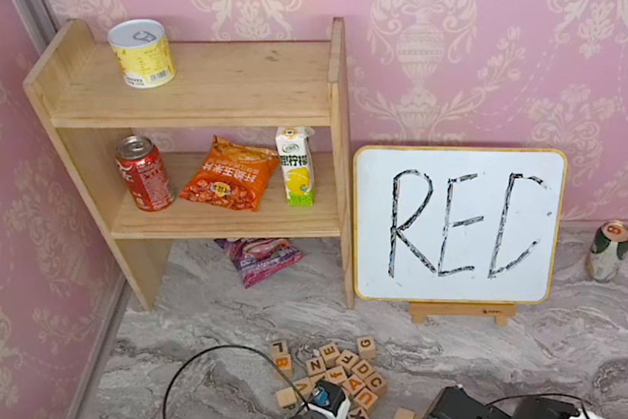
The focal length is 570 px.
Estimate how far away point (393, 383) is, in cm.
99.3
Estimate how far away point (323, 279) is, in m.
1.141
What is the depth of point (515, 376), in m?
1.005
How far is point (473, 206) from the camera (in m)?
0.962
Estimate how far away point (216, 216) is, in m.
0.949
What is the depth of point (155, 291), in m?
1.122
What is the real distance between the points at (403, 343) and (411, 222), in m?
0.223
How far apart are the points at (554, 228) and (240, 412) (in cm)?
61.4
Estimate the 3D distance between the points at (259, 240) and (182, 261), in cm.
16.5
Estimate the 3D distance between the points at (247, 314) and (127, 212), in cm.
27.8
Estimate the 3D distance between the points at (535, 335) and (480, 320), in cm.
10.3
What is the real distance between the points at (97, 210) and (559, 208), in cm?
74.1
